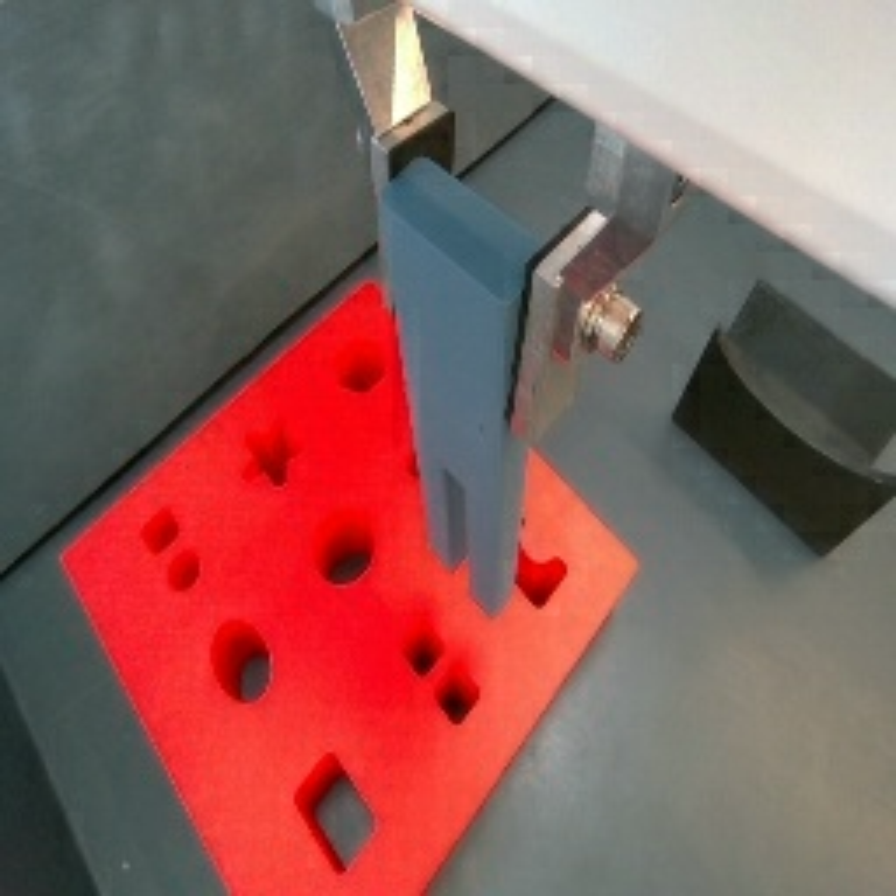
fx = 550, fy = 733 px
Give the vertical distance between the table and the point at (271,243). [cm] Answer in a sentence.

The point at (271,243) is 3.9 cm above the table.

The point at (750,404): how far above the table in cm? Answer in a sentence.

The point at (750,404) is 5.1 cm above the table.

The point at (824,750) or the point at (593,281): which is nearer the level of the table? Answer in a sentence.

Of the point at (824,750) and the point at (593,281), the point at (824,750) is lower.

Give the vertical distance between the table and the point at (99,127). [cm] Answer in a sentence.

Measured up from the table, the point at (99,127) is at 11.2 cm.

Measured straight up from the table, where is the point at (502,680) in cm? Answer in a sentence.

Measured up from the table, the point at (502,680) is at 4.9 cm.

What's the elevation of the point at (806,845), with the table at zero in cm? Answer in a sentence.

Relative to the table, the height of the point at (806,845) is 0.0 cm.

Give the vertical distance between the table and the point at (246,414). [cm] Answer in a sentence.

The point at (246,414) is 4.9 cm above the table.

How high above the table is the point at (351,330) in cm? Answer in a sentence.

The point at (351,330) is 5.1 cm above the table.

